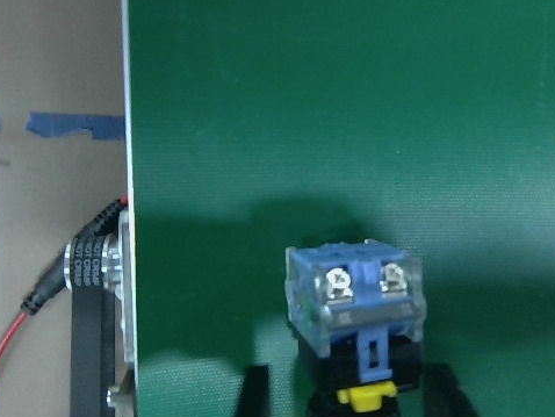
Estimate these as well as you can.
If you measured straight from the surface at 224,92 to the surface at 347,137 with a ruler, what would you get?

Between the surface at 224,92 and the surface at 347,137, the distance is 0.039 meters.

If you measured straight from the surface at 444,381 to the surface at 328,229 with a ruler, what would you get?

Between the surface at 444,381 and the surface at 328,229, the distance is 0.055 meters.

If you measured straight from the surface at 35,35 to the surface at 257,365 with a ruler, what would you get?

Between the surface at 35,35 and the surface at 257,365, the distance is 0.156 meters.

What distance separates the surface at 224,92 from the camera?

The z-distance from the camera to the surface at 224,92 is 0.158 meters.

